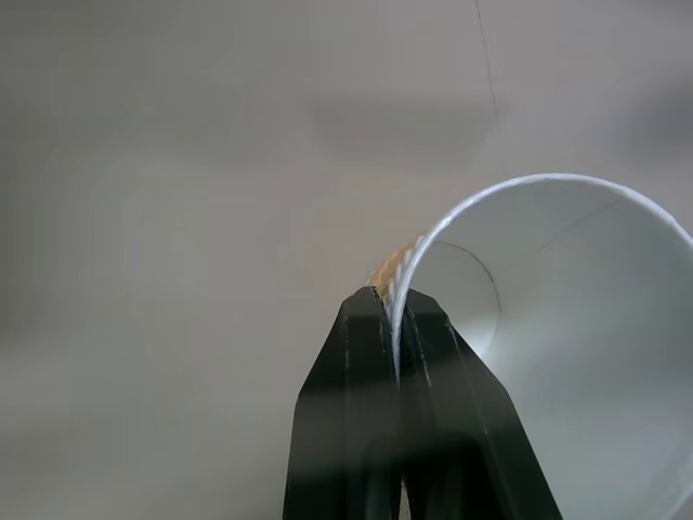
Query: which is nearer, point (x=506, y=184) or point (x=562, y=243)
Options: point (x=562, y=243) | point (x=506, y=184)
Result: point (x=506, y=184)
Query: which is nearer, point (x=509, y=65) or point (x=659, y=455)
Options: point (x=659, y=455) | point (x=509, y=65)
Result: point (x=659, y=455)
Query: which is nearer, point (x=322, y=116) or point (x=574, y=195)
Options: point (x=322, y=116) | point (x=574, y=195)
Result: point (x=574, y=195)
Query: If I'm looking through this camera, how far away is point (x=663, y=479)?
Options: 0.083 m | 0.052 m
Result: 0.083 m
